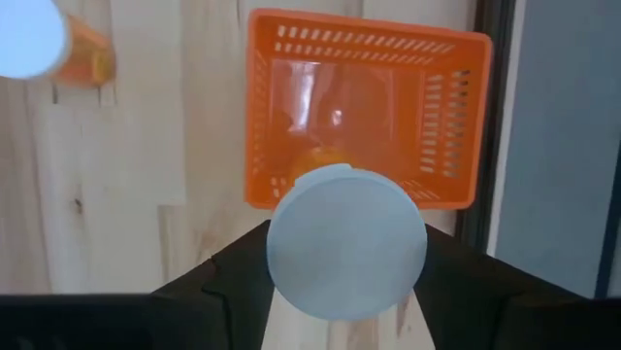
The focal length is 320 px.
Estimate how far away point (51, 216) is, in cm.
21.8
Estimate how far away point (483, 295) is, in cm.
6.3
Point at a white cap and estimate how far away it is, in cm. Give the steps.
Position in the image: (346, 241)
Opposite edges: (326, 319), (367, 171)
Size in the image = sqrt((367 - 326)^2 + (319 - 171)^2) = 154 px
Actual size: about 5.0 cm
Distance from the camera = focal length * actual size / size in the image = 320 * 5.0 / 154 = 10.4 cm
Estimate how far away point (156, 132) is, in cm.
22.2
